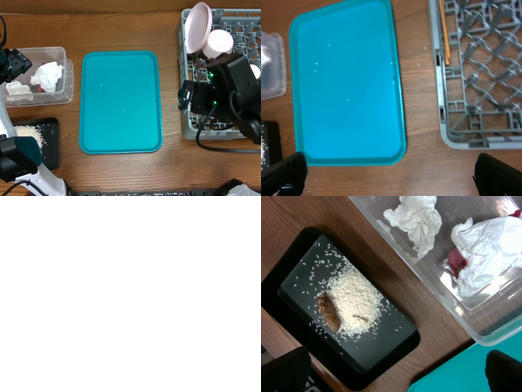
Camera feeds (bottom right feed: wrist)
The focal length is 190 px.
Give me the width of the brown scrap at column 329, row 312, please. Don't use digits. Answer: three centimetres
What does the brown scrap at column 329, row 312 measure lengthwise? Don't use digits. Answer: seven centimetres
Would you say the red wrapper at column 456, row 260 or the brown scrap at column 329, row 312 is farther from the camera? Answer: the brown scrap
